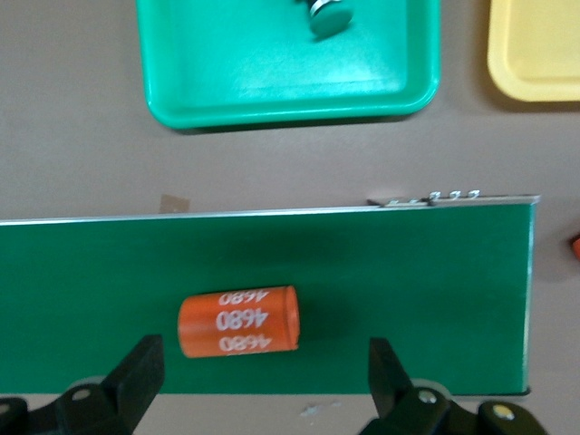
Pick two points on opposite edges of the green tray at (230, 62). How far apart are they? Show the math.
Actual size ≈ 25.1 cm
Edges: (142, 64), (439, 64)
Apparent size = 439 − 142 = 297 px
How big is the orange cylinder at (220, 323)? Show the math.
Actual size ≈ 8.2 cm
Edges: (177, 327), (298, 317)
Apparent size = √((298 − 177)² + (327 − 317)²) = 121 px
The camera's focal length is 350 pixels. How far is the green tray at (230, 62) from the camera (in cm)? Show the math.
Depth = focal length × actual size ÷ apparent size = 350 × 25.1 ÷ 297 = 29.6 cm
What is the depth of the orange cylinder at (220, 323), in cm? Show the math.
Depth = focal length × actual size ÷ apparent size = 350 × 8.2 ÷ 121 = 23.7 cm
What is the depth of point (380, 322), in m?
0.270
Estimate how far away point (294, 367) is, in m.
0.279
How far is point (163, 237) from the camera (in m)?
0.273
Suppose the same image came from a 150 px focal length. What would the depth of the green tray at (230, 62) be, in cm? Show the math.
Depth = focal length × actual size ÷ apparent size = 150 × 25.1 ÷ 297 = 12.7 cm
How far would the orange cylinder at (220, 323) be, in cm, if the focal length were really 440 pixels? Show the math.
Depth = focal length × actual size ÷ apparent size = 440 × 8.2 ÷ 121 = 29.8 cm
